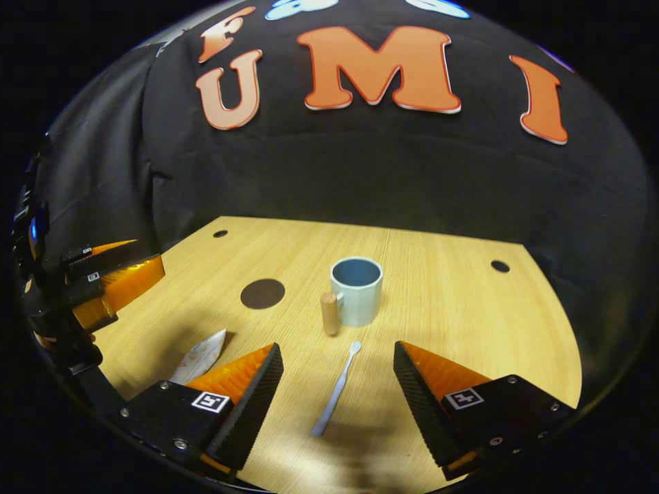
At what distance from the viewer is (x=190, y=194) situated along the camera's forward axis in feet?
2.51

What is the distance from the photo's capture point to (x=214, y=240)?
0.64 meters

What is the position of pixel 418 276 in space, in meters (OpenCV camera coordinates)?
(0.185, 0.068, 0.430)

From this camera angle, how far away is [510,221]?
1.499ft

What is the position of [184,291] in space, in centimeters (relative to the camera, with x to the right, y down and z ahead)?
(-33.0, 11.1, 41.3)

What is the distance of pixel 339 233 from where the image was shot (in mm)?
634

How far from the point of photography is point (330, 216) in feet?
2.26

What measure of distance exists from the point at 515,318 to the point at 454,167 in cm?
40.7

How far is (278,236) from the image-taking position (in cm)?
63.9

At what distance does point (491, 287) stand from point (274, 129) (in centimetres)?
71.5

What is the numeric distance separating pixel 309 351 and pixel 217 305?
0.22m

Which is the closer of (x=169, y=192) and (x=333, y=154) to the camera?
(x=333, y=154)

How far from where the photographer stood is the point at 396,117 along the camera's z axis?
1.370 ft

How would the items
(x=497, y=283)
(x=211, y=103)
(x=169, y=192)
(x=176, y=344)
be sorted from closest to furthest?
(x=176, y=344) < (x=497, y=283) < (x=211, y=103) < (x=169, y=192)

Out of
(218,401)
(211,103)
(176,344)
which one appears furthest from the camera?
(211,103)

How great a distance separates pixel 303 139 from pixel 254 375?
61.0 cm

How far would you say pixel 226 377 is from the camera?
9.2cm

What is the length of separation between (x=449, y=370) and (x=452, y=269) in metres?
0.40

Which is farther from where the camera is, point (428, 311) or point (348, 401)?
point (428, 311)

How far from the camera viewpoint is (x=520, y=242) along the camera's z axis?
0.48 m

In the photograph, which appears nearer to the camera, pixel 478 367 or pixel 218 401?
pixel 218 401

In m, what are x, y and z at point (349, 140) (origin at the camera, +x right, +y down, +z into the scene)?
(0.049, -0.310, 0.503)

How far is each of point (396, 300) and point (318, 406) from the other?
24.3 centimetres
